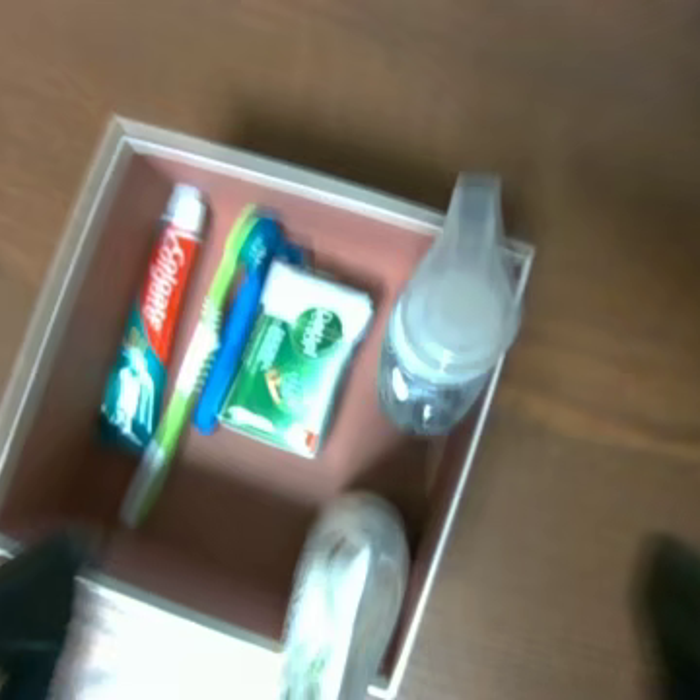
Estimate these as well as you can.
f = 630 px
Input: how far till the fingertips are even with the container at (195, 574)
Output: Around 17.2 cm
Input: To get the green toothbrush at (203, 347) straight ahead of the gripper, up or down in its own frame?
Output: Down
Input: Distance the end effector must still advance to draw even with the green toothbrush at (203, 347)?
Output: Around 24.1 cm
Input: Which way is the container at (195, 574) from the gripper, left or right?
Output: Left
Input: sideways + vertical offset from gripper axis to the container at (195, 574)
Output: 8.5 cm left and 16.8 cm down
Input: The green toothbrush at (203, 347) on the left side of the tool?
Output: Yes
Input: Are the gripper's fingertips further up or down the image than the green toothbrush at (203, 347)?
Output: Down
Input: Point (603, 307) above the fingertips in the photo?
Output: Yes
